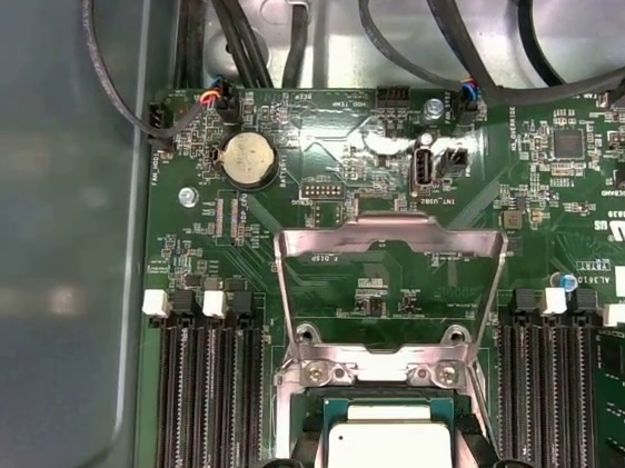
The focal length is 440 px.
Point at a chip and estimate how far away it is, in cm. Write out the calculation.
Pixel: (567, 139)
Edge pixels: (553, 144), (583, 144)
Apparent span = 583 - 553 = 30 px
Physical span ≈ 1.2 cm
Distance from the camera = focal length × physical span / apparent span = 440 × 1.2 / 30 = 17.6 cm
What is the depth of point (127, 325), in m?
0.16
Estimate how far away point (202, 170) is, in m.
0.17
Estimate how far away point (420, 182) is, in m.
0.16
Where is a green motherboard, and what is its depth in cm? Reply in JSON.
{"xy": [596, 191], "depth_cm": 16.7}
